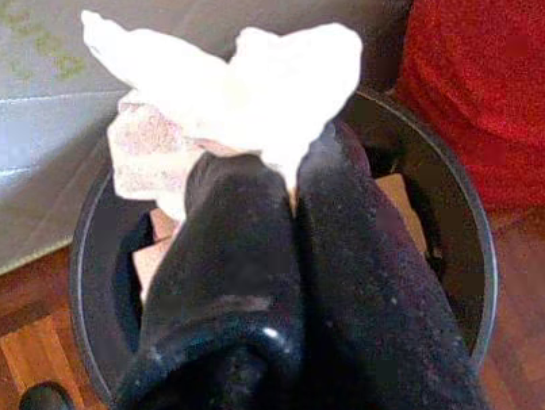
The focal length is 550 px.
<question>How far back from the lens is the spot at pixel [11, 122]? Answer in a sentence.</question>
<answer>The z-distance from the camera to the spot at pixel [11, 122] is 33.8 centimeters.</answer>
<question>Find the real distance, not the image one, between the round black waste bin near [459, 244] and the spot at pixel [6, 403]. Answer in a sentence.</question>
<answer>In the real scene, the round black waste bin near [459, 244] and the spot at pixel [6, 403] are separated by 57.2 centimeters, point to point.</answer>
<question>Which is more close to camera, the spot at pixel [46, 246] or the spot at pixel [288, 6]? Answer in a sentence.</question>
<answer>Of the two, the spot at pixel [46, 246] and the spot at pixel [288, 6], the one nearest the camera is the spot at pixel [288, 6].</answer>
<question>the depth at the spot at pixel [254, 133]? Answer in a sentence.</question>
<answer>In this image, the depth of the spot at pixel [254, 133] is roughly 7.2 centimeters.</answer>
